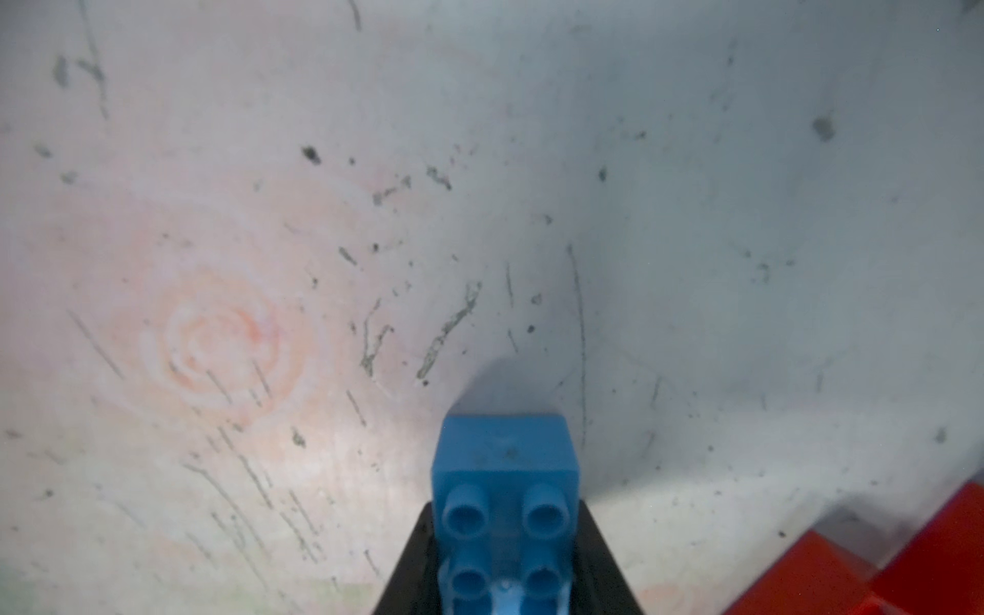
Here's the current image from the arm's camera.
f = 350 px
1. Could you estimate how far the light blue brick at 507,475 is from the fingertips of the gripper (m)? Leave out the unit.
0.030
